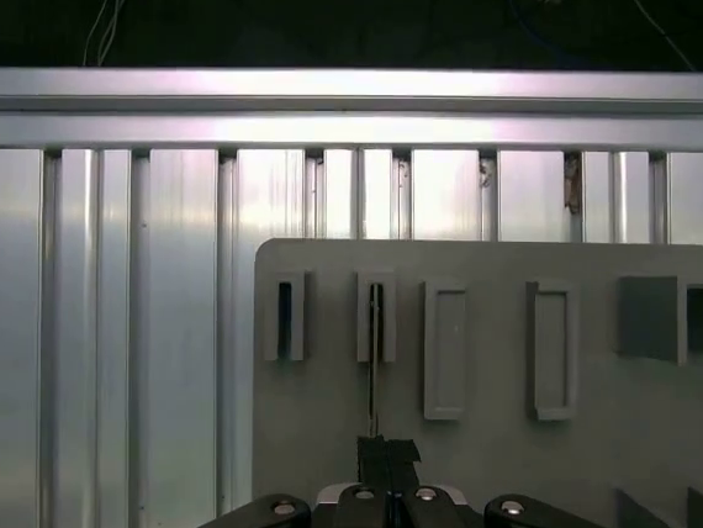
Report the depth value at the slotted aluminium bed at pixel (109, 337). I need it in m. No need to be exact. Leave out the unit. 0.22
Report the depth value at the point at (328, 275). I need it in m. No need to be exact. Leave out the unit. 0.21
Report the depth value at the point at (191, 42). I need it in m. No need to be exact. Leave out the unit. 1.03
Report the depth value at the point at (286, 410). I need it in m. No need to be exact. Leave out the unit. 0.21
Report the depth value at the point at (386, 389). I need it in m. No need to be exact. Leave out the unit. 0.21
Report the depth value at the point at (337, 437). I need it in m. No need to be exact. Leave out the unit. 0.21
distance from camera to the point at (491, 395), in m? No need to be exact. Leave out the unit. 0.21
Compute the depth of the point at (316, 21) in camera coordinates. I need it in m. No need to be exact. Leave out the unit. 1.03
